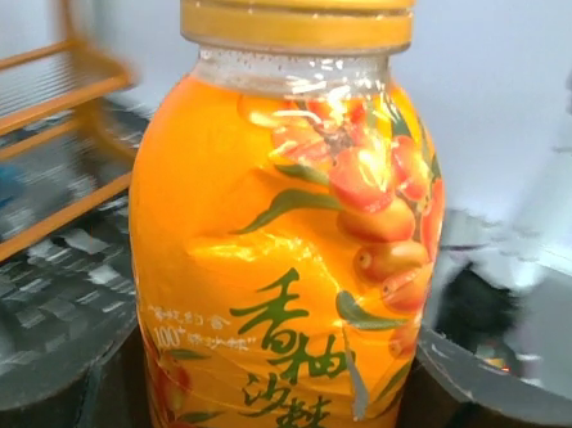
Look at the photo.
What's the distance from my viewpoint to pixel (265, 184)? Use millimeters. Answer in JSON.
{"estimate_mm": 77}
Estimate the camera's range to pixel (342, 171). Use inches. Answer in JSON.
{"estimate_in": 3.0}
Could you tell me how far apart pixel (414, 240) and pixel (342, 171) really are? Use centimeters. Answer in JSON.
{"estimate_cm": 1.8}
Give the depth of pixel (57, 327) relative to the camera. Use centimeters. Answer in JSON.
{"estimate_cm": 56.6}
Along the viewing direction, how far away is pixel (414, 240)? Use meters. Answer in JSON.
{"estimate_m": 0.084}
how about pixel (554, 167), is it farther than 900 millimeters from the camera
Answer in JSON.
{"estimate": false}
